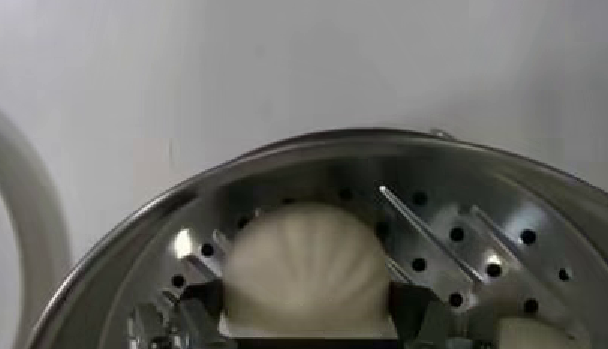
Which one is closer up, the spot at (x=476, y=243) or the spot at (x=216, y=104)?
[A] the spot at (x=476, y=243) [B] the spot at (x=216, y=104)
[A]
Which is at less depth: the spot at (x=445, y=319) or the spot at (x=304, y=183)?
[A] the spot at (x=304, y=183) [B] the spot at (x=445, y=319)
[B]
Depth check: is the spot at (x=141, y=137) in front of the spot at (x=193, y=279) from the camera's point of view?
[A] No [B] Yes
[A]
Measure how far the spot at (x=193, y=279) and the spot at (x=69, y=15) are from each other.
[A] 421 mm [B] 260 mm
[B]
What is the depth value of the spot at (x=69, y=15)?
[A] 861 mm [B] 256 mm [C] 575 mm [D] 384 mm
[D]
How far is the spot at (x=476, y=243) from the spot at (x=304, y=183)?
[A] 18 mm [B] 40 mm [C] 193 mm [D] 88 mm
[D]
